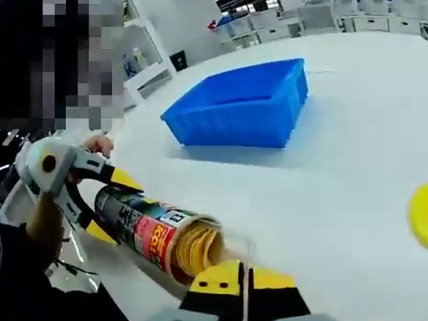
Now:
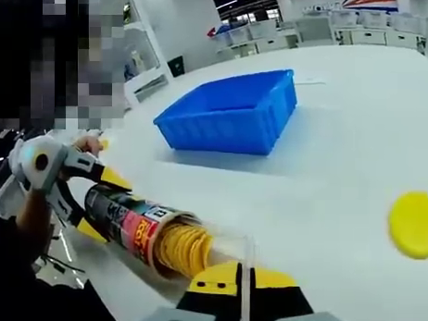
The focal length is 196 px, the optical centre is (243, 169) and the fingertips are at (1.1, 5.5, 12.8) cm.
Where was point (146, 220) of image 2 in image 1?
[162, 226]
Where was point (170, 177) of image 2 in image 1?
[182, 175]
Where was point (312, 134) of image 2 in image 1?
[326, 125]
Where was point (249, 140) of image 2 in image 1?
[264, 132]
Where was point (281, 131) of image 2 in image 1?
[295, 122]
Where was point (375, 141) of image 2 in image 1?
[389, 131]
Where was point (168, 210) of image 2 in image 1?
[185, 214]
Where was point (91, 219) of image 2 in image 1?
[101, 221]
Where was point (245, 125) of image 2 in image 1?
[259, 117]
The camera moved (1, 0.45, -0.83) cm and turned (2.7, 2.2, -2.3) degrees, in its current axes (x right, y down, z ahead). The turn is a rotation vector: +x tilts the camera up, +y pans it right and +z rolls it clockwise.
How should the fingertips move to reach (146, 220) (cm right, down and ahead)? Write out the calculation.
Match in image 1: (162, 226)
Lens distortion: too large to triangulate
Depth ≈ 14.8 cm
Right of the camera ≈ -8.3 cm
Down from the camera ≈ 4.4 cm
From the fingertips = (right, down, depth) − fingertips = (-8.3, 4.4, 14.8) − (1.1, 5.5, 12.8) = (-9.4, -1.1, 2.0) cm
Is that point where the fingertips would close? no
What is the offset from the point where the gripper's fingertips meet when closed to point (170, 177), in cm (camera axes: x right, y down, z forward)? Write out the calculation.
Match in image 1: (182, 175)
Lens distortion: small
Without the rotation = (182, 175) rotated by (-2.7, -2.2, 2.3) degrees = (173, 182)
Shift in y = 182 − 177 = 5 px, too small to triangulate
Depth ≈ 31.0 cm
Right of the camera ≈ -12.2 cm
Down from the camera ≈ 1.3 cm
From the fingertips = (right, down, depth) − fingertips = (-12.2, 1.3, 31.0) − (1.1, 5.5, 12.8) = (-13.3, -4.2, 18.2) cm
Is that point where the fingertips would close? no
